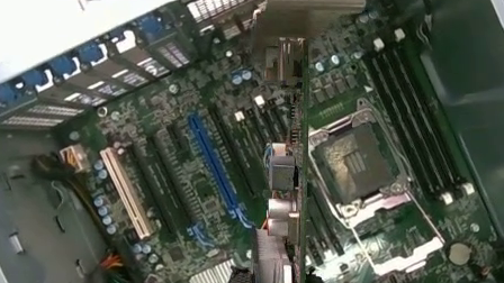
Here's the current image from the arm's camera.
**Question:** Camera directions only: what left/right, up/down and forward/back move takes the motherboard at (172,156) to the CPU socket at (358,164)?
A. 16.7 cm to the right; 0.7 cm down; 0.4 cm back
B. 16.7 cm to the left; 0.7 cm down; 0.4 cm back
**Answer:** A

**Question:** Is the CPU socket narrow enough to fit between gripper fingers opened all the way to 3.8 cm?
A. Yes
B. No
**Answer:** B

